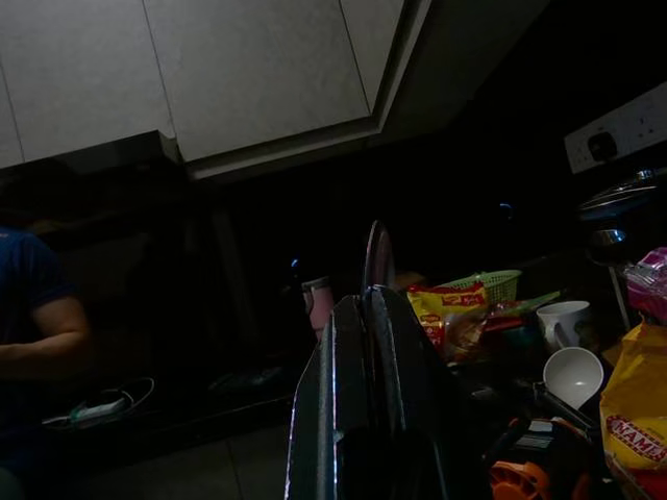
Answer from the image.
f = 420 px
the camera and the spot at (599, 201) more than 80 centimetres apart?
Answer: nope
How far into the scene is the spot at (304, 119), counting from the camera?
Answer: 100.0 centimetres
I need the actual distance from the spot at (648, 322) to the spot at (334, 45), not the on-screen one.
Answer: 91.5 centimetres
Next: the spot at (334, 45) or the spot at (402, 76), which is closer to the camera?
Answer: the spot at (402, 76)
Which is the more faraway one, the spot at (648, 322) or the spot at (321, 282)?
Answer: the spot at (321, 282)
What distance is the spot at (205, 117) from the camera at?
Answer: 97.6 centimetres
